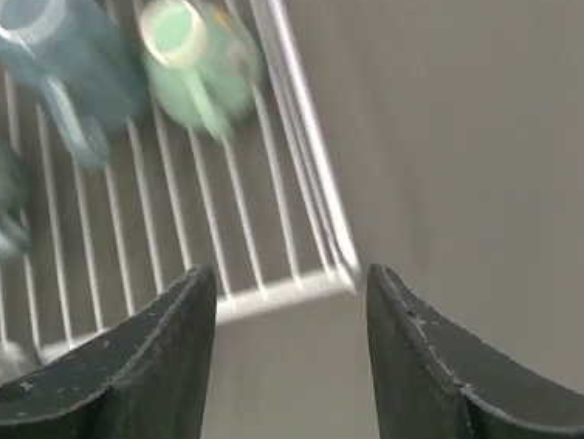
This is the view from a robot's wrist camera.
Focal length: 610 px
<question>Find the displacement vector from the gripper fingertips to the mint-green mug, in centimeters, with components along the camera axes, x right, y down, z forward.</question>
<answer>(-6.6, -11.2, 26.9)</answer>
